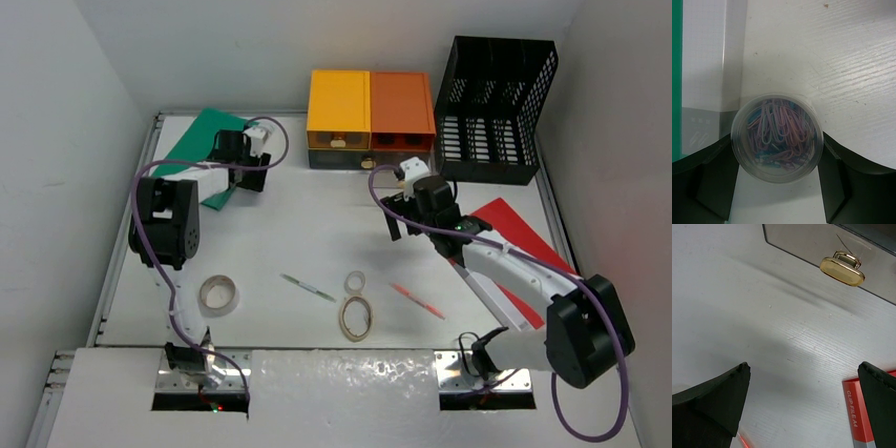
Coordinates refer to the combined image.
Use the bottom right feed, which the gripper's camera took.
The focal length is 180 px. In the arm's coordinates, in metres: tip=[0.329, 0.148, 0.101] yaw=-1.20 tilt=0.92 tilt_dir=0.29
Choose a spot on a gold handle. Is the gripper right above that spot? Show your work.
Gold handle: at (842, 266)
Where the gripper would land: (796, 359)
Error right in the picture ≈ 0.030 m
Error up in the picture ≈ 0.078 m
Picture right, in the arm's axes = (cos(yaw), sin(yaw)) = (cos(-1.20), sin(-1.20)) = (0.362, -0.932)
Picture up, in the arm's axes = (-sin(yaw), cos(yaw)) = (0.932, 0.362)
Move = error right · picture right + error up · picture up = 0.030 · (0.362, -0.932) + 0.078 · (0.932, 0.362) = (0.084, 0.000) m
Goal = tip + move = (0.329, 0.148) + (0.084, 0.000) = (0.413, 0.148) m
Distance to move = √(0.084² + 0.000²) = 0.084 m
Lined up (within 0.02 m)? 0.084 ≥ 0.02, so no
